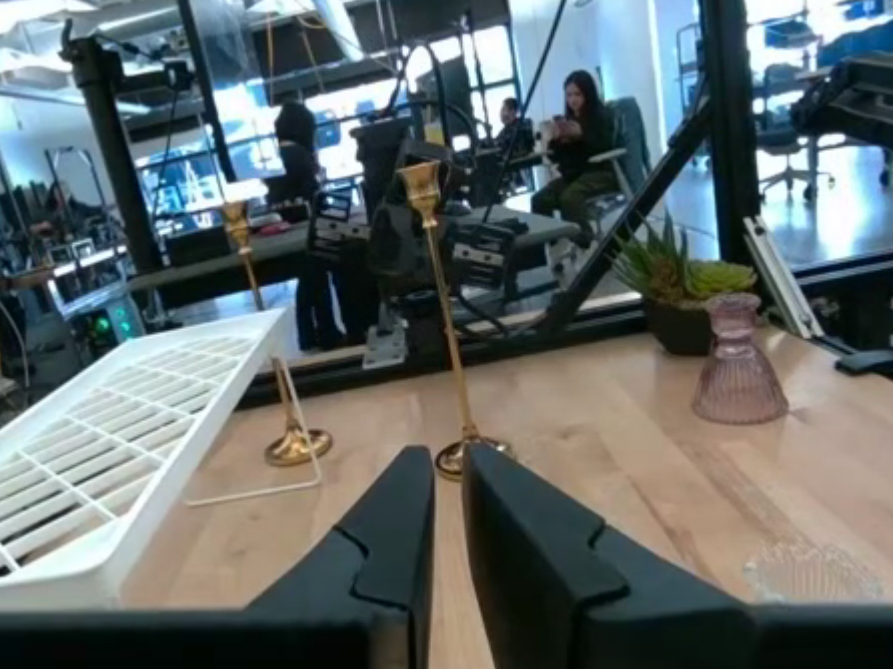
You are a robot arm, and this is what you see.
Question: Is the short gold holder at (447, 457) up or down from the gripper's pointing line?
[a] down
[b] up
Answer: [a]

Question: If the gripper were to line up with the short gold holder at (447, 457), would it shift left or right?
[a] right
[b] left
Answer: [a]

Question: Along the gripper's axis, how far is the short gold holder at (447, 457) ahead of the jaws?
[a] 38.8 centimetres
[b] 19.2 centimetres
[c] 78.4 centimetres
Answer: [a]

